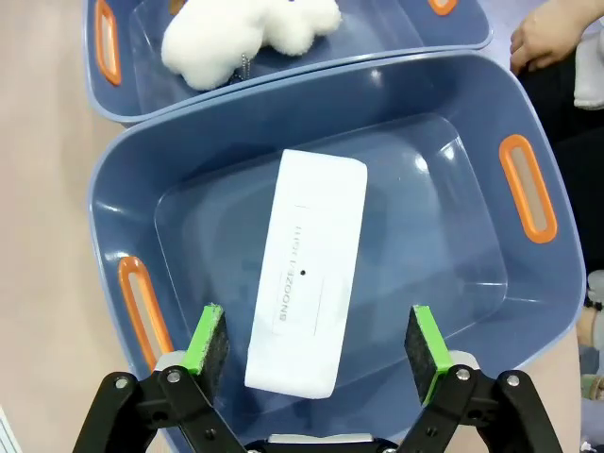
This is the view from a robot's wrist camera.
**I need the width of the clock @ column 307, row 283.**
46 mm.

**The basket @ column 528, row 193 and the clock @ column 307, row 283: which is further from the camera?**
The basket.

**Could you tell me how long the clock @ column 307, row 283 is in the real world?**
129 mm.

